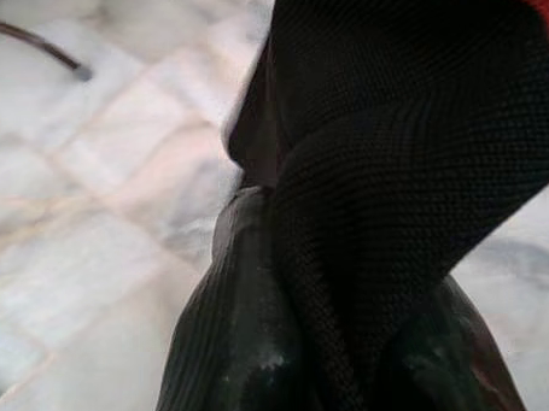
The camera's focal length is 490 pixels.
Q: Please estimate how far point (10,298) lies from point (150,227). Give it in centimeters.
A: 23.2 centimeters
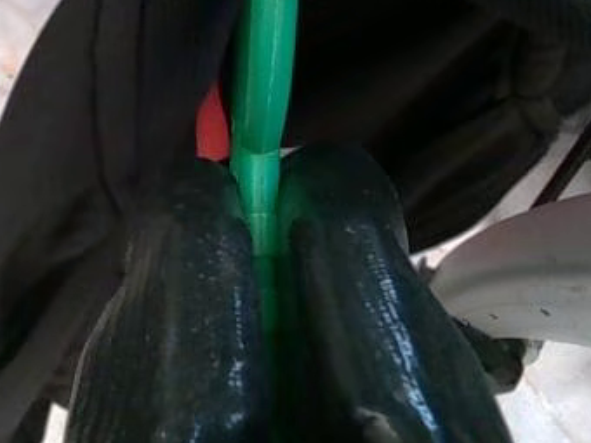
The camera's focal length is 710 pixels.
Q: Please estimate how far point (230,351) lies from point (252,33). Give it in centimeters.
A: 3.8 centimeters
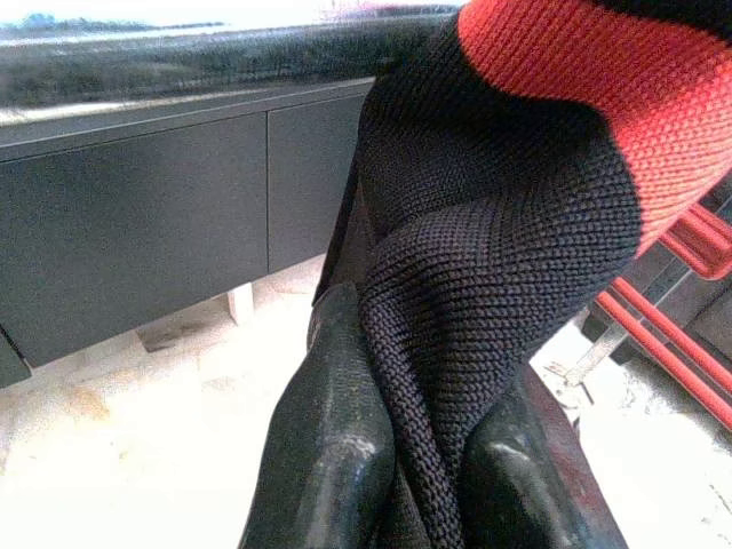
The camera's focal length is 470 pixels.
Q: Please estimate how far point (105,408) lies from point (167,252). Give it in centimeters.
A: 39.4 centimeters
